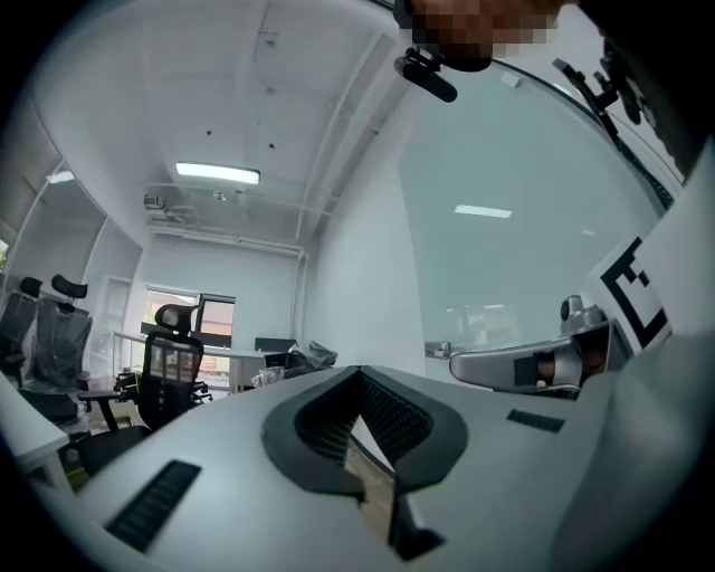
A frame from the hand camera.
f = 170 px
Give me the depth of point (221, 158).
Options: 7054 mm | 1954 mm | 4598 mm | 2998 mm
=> 1954 mm
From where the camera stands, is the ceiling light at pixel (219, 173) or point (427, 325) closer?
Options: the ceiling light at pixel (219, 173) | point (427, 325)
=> point (427, 325)
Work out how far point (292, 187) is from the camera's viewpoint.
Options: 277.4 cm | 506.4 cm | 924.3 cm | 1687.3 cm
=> 277.4 cm
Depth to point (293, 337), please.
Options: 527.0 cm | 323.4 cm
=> 323.4 cm
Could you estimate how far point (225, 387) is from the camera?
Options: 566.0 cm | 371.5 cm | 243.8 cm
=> 243.8 cm
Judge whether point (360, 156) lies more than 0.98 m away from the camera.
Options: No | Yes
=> Yes
